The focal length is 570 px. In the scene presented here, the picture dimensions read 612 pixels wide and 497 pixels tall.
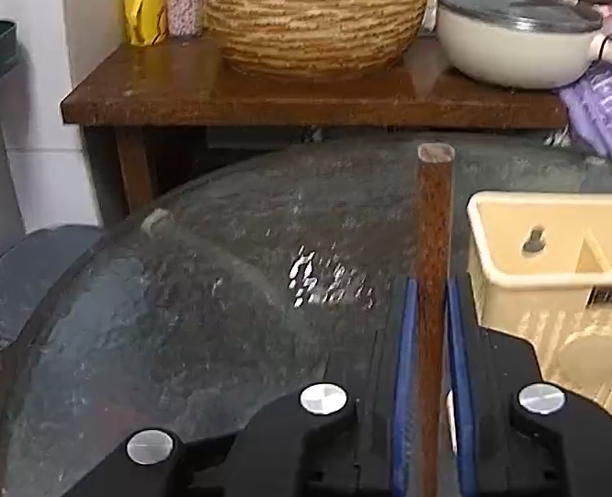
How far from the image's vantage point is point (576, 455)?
61mm

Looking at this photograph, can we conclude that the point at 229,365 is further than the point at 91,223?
No

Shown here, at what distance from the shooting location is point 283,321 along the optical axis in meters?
0.442

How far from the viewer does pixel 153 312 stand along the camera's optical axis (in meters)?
0.450

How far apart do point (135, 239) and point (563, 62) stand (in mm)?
659

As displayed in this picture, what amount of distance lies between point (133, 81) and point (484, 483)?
0.912m

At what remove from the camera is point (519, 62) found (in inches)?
30.18

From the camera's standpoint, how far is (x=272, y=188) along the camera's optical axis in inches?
23.74

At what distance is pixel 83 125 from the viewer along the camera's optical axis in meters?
0.900

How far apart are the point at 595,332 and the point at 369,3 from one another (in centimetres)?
64.3

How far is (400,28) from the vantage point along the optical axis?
0.810 meters

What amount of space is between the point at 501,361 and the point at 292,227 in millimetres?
461

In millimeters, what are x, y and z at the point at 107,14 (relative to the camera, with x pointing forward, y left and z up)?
(949, 391, 412)

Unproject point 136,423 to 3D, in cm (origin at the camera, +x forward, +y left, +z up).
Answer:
(36.3, 11.9, -12.2)

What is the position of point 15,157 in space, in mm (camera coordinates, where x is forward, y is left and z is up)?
(942, 549, 139)

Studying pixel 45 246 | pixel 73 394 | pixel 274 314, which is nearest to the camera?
pixel 73 394

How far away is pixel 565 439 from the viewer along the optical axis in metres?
0.064

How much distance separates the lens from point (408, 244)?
1.701 feet

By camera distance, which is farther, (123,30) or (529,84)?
(123,30)

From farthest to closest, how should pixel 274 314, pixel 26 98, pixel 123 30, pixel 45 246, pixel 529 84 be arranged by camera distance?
pixel 123 30
pixel 45 246
pixel 26 98
pixel 529 84
pixel 274 314

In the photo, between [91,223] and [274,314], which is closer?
[274,314]

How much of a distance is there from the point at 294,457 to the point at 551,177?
0.622m

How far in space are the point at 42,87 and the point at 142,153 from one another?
22.0 centimetres
